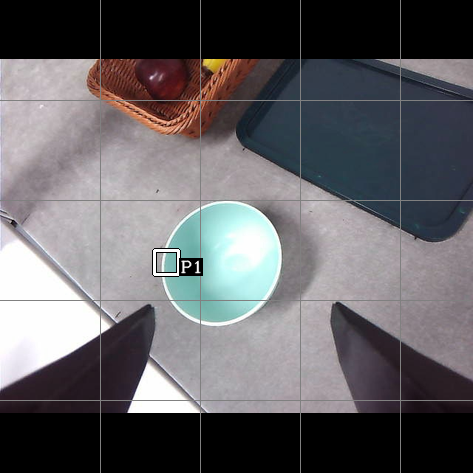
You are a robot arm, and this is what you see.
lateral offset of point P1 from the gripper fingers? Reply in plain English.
I'd say 7.8 centimeters left.
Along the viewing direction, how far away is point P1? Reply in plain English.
The camera is 34.1 centimeters from point P1.
